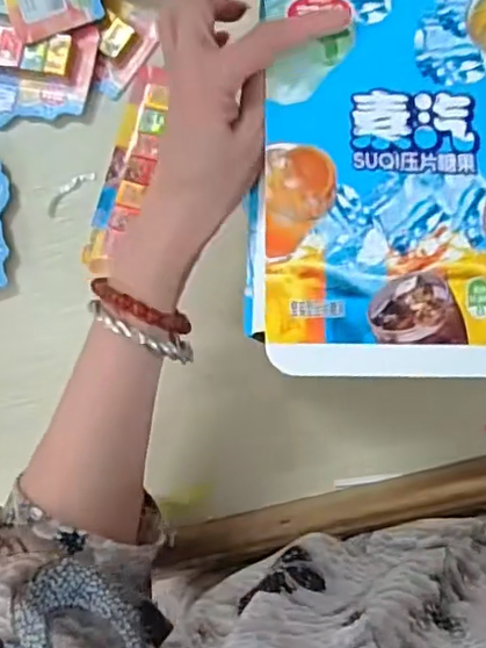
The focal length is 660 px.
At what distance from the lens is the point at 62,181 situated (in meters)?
0.448

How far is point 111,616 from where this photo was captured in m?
0.302

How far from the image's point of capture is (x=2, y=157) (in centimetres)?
45.2

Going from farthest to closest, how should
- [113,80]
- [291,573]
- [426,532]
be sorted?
[113,80] > [426,532] > [291,573]

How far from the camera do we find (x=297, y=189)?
12.68 inches

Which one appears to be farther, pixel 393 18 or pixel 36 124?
pixel 36 124

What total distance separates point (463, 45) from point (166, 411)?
278 millimetres

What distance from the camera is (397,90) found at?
0.327 m

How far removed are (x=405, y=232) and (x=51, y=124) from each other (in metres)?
0.265

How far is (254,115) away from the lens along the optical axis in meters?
0.322

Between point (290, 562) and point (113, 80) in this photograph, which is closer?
point (290, 562)

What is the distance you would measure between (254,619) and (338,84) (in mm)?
250

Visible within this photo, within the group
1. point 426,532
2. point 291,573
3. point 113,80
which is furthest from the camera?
point 113,80

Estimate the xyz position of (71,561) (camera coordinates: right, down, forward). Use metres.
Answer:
(-0.078, 0.107, 0.299)

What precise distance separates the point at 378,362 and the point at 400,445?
0.136 meters

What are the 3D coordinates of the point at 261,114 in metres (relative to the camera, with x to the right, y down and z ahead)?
(0.009, -0.104, 0.322)

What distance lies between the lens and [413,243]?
1.057ft

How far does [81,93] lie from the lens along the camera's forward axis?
0.443m

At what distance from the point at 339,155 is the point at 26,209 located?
0.235 metres

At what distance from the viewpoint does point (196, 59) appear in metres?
0.318

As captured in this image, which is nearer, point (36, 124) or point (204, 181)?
point (204, 181)

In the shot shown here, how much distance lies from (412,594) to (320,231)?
166mm

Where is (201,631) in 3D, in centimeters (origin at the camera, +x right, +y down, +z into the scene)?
(-1.9, 14.1, 30.6)
